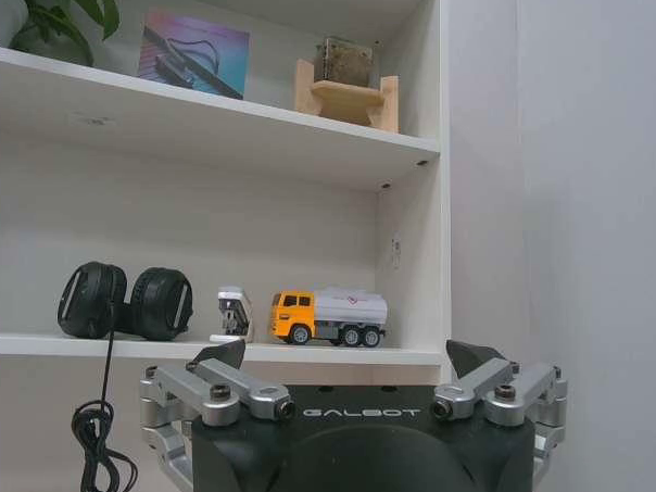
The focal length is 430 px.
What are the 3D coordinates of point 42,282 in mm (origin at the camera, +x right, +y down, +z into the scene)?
(-468, 61, 693)

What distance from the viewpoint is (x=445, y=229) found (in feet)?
2.275

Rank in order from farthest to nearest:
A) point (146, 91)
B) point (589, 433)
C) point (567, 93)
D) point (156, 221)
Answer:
point (567, 93), point (589, 433), point (156, 221), point (146, 91)

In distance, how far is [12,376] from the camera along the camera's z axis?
655mm

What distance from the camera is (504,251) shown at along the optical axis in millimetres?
1036

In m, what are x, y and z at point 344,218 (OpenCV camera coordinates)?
(0.036, -0.057, 0.900)

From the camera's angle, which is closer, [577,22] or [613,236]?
[613,236]

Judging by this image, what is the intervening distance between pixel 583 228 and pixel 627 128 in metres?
0.213

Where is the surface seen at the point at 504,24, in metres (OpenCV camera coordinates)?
(0.489, -0.615, 1.179)

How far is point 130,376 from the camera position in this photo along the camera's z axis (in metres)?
0.711

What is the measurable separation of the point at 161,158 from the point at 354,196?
1.283 ft

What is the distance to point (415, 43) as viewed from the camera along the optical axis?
33.60 inches

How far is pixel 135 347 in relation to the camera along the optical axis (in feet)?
1.666

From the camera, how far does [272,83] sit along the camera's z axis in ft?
2.961

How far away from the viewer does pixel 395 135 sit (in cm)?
69.5

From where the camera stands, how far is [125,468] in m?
0.688

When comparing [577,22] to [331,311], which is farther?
[577,22]

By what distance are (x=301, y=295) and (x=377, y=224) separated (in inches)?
11.48

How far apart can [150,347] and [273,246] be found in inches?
14.31

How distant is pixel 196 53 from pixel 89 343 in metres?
0.461

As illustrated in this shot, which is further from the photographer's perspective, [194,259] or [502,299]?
[502,299]

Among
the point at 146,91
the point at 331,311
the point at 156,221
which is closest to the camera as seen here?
the point at 146,91

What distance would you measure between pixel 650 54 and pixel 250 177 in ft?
2.672
